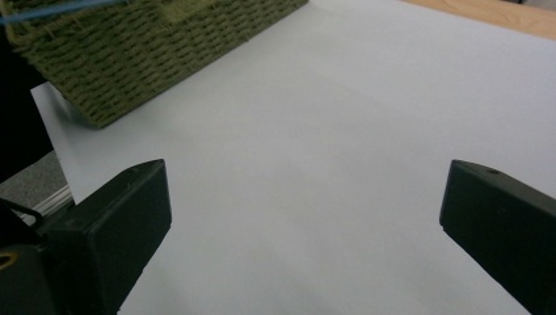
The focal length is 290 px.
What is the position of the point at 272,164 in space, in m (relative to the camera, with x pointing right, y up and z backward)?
(-0.005, -0.007, -0.283)

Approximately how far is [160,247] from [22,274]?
0.713 ft

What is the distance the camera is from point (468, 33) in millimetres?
347

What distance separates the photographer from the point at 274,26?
0.43 metres

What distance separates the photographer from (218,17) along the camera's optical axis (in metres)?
0.38

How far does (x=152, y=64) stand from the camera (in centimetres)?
35.7

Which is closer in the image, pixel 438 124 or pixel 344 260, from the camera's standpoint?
pixel 344 260

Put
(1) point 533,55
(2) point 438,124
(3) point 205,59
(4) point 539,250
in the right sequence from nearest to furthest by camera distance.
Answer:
(4) point 539,250, (2) point 438,124, (1) point 533,55, (3) point 205,59

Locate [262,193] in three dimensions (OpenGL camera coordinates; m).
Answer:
(-0.014, -0.034, -0.265)

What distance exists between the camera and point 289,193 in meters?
0.26

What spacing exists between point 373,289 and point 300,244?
61 millimetres

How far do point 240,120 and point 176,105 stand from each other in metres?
0.10

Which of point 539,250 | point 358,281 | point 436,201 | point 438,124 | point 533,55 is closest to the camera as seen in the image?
point 539,250

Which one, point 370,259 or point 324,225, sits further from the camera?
point 324,225

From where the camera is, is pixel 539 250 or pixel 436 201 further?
pixel 436 201

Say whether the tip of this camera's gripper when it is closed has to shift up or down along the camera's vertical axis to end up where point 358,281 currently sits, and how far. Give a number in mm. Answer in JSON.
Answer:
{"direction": "down", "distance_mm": 84}

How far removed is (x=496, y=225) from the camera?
0.07 meters

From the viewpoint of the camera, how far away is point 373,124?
291 mm

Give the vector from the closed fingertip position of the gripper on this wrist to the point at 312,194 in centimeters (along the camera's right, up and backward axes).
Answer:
(2.3, -2.7, -14.3)

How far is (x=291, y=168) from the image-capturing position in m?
0.28

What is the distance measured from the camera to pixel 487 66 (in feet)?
1.02

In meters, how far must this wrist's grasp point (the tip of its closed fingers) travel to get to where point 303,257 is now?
0.13

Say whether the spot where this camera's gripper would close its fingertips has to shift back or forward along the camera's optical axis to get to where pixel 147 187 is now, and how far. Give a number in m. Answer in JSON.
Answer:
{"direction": "back", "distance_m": 0.034}

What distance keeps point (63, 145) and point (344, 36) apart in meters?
0.39

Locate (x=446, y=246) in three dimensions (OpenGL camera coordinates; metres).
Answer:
(0.126, -0.066, -0.211)

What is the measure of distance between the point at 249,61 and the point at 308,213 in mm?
242

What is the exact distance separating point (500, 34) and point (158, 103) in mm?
429
